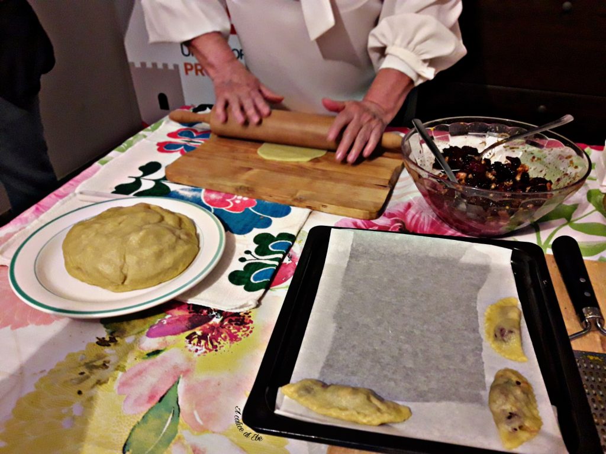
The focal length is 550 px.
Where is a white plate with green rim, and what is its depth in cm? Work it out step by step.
Position in the image: (94, 300)
Edges: (10, 282), (225, 242)
Size in the image = sqrt((225 - 10)**2 + (282 - 242)**2) = 219 px
Physical size ~ 25.9 cm
Depth = focal length * physical size / size in the image = 550 * 25.9 / 219 = 65.0 cm
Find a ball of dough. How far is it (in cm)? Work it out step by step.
Position in the image: (130, 247)
Edges: (64, 255), (197, 238)
Size in the image = sqrt((197 - 64)**2 + (255 - 238)**2) = 134 px
Physical size ~ 16.1 cm
Depth = focal length * physical size / size in the image = 550 * 16.1 / 134 = 66.1 cm
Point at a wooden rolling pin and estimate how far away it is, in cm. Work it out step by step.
Position in the image: (279, 128)
Edges: (168, 116), (401, 141)
Size in the image = sqrt((401 - 168)**2 + (141 - 116)**2) = 234 px
Physical size ~ 40.5 cm
Depth = focal length * physical size / size in the image = 550 * 40.5 / 234 = 95.2 cm
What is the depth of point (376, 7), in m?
1.004
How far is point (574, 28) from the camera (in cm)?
128.3
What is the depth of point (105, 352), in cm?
59.8
